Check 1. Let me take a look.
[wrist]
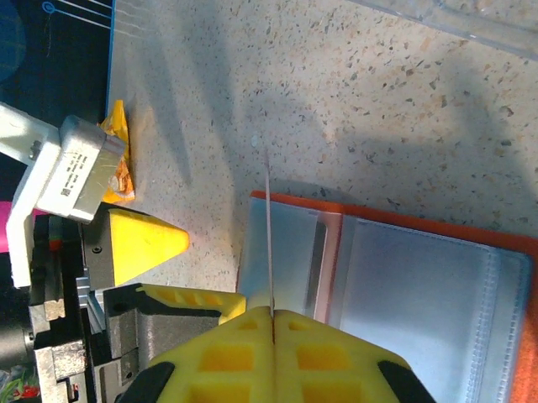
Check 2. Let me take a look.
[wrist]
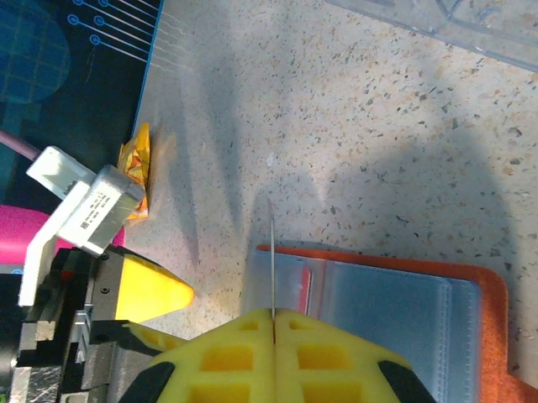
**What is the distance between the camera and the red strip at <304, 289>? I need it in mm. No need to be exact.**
162 mm

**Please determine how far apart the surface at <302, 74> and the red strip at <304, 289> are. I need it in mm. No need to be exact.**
139 mm

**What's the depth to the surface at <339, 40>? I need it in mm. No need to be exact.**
193 mm

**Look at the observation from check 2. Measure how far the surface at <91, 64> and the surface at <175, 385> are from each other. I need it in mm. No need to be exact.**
707 mm

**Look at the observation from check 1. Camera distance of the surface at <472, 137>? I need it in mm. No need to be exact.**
116 mm

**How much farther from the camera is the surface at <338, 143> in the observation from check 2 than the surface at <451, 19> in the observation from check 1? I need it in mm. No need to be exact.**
57 mm

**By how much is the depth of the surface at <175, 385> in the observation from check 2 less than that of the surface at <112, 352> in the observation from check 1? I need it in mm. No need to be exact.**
72 mm

